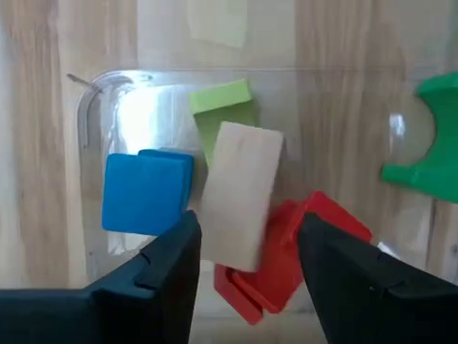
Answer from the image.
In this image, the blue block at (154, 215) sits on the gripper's left.
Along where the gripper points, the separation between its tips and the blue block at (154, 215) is 3 centimeters.
